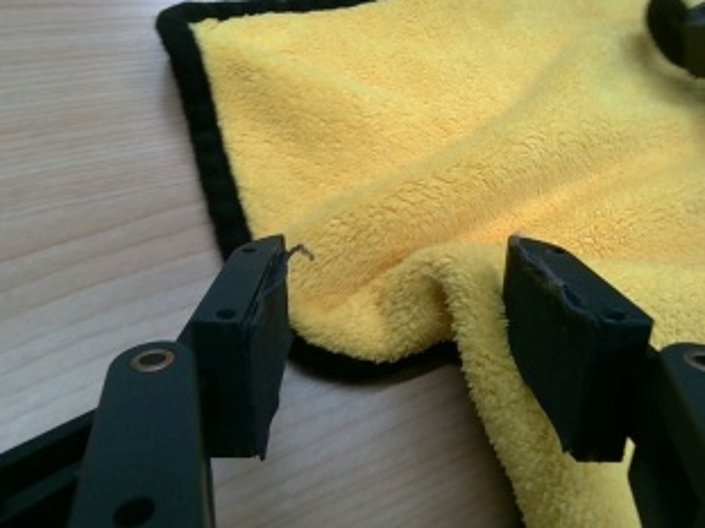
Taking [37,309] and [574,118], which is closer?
[37,309]

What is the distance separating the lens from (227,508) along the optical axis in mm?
102

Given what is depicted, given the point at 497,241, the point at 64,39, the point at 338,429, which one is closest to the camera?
the point at 338,429

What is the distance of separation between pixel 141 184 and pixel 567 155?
13.0cm

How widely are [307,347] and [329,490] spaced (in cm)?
3.3

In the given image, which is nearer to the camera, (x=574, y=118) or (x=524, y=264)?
(x=524, y=264)

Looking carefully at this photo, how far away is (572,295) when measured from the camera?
0.254 feet

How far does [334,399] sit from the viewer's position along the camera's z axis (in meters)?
0.12

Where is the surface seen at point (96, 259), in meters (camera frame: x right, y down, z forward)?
(-0.065, -0.001, 0.124)

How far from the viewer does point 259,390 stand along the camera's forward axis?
7.5 centimetres

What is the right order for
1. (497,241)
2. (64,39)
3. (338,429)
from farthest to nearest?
(64,39)
(497,241)
(338,429)

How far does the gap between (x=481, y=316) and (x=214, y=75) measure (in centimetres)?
10.9

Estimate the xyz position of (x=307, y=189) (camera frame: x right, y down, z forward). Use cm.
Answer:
(-1.3, -2.2, 14.5)

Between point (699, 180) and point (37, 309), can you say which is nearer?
point (37, 309)

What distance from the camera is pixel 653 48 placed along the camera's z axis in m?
0.21

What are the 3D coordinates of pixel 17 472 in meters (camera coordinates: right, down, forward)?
(-0.042, 0.026, 0.060)

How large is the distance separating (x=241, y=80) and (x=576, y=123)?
0.11 m

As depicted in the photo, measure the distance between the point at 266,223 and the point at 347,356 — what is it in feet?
0.14

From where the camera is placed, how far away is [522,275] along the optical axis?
93 mm

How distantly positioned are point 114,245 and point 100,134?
0.132ft

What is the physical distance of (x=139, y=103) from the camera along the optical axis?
15.4 centimetres

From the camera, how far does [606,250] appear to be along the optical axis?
5.67 inches

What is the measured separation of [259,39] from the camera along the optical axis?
174 millimetres
